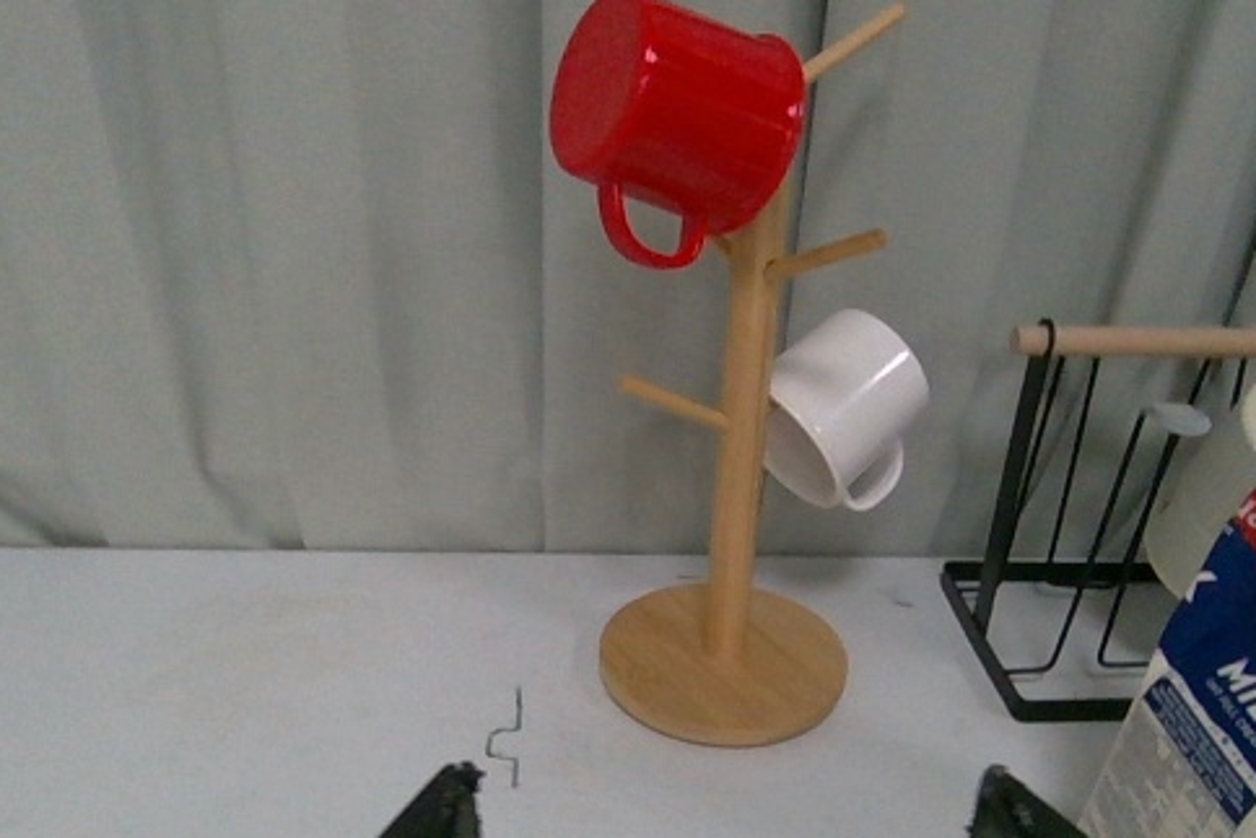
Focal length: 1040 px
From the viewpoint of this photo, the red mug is 0.343 m away.
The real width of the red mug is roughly 0.090 m.
